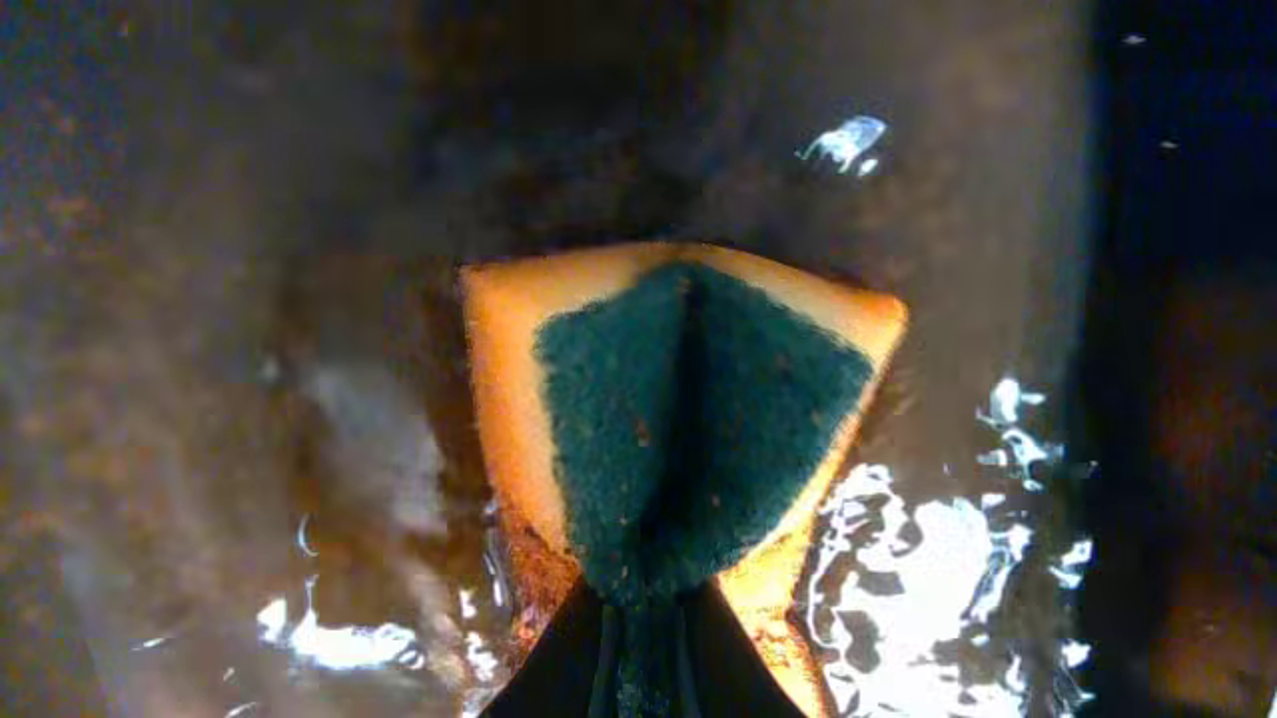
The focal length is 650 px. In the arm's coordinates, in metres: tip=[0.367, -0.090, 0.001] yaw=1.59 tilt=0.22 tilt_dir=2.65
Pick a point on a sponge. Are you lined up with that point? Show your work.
Sponge: at (675, 359)
Spot straight below the gripper: (632, 563)
Gap right in the image ≈ 0.005 m
Gap up in the image ≈ 0.036 m
Image right, in the arm's axes = (cos(yaw), sin(yaw)) = (cos(1.59), sin(1.59)) = (-0.019, 1.000)
Image up, in the arm's axes = (-sin(yaw), cos(yaw)) = (-1.000, -0.019)
Move = gap right × image right + gap up × image up = 0.005 × (-0.019, 1.000) + 0.036 × (-1.000, -0.019) = (-0.036, 0.004) m
New position = tip + move = (0.367, -0.090) + (-0.036, 0.004) = (0.331, -0.086) m
Length of the move = √((-0.036)² + 0.004²) = 0.036 m
Lined up (within 0.02 m)? 0.036 ≥ 0.02, so no
